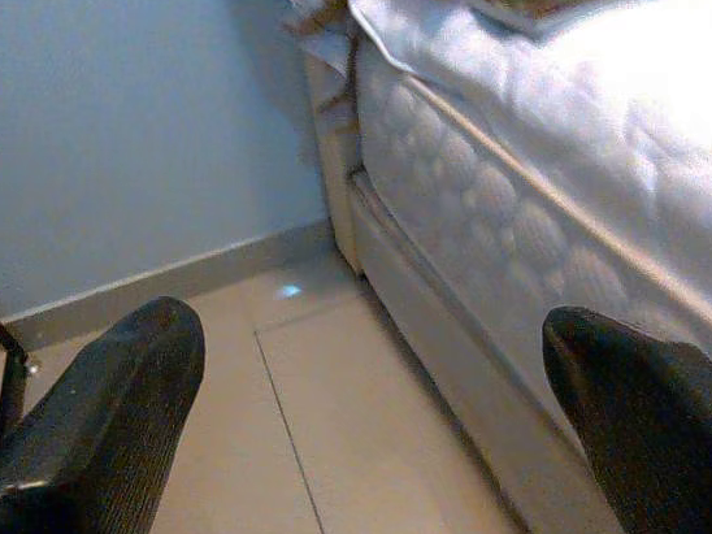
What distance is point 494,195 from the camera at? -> 472 millimetres
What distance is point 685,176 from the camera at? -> 308 millimetres
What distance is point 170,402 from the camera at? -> 83 millimetres
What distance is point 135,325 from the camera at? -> 82 millimetres
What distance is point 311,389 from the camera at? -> 874 millimetres
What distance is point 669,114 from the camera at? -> 334 millimetres
